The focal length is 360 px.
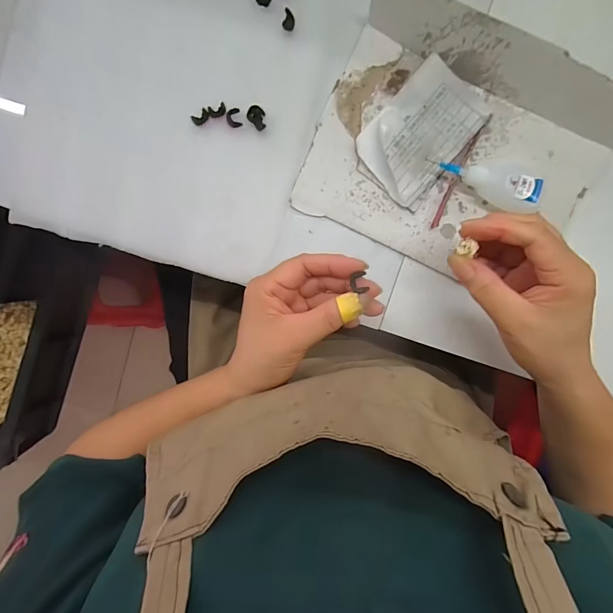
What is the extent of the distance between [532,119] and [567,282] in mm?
172

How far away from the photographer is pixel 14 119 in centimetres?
32.3

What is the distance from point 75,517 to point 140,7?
400 mm

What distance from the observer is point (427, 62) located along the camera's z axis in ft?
0.989

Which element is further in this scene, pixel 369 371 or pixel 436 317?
pixel 436 317

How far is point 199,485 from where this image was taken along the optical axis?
8.11 inches

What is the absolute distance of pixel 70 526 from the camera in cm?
21.9

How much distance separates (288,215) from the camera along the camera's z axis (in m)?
0.323

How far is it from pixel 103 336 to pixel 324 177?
98.6 cm

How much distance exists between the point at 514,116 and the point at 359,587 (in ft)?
1.186

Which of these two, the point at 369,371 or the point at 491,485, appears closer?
the point at 491,485

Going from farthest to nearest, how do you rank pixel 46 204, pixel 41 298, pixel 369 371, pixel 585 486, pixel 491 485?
pixel 41 298, pixel 46 204, pixel 585 486, pixel 369 371, pixel 491 485

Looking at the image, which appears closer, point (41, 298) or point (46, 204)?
point (46, 204)

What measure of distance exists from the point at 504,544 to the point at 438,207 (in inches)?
9.85

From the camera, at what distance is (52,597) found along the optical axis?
0.181 metres

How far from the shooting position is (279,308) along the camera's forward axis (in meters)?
0.250

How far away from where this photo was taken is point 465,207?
1.034 ft

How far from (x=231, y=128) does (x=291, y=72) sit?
72 millimetres

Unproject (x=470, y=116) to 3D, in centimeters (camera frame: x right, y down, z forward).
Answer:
(14.0, -16.2, 30.4)

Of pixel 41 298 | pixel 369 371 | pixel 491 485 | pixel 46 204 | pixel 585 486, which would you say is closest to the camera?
pixel 491 485

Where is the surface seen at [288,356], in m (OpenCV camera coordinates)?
(-0.013, 0.035, 0.245)

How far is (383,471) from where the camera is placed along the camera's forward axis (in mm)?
196

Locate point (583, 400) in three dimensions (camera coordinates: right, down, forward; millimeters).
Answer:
(192, 66, 247)
